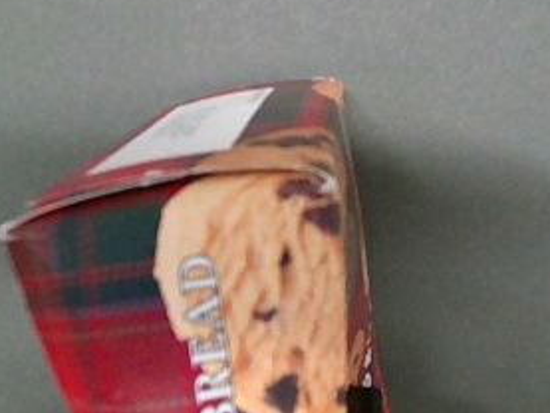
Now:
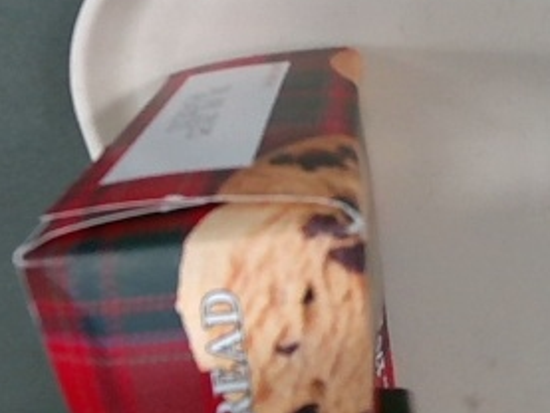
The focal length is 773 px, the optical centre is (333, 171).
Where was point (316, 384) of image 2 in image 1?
moved
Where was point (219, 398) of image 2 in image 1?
moved
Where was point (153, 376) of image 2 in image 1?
moved
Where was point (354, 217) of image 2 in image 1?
moved
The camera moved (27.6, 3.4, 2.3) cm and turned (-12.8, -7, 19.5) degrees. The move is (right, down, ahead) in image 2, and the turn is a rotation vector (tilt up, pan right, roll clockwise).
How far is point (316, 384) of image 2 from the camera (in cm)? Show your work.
In image 1: it moved, so can't triangulate
Depth ≈ 8.6 cm
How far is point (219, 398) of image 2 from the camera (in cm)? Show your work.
In image 1: it moved, so can't triangulate
Depth ≈ 8.6 cm
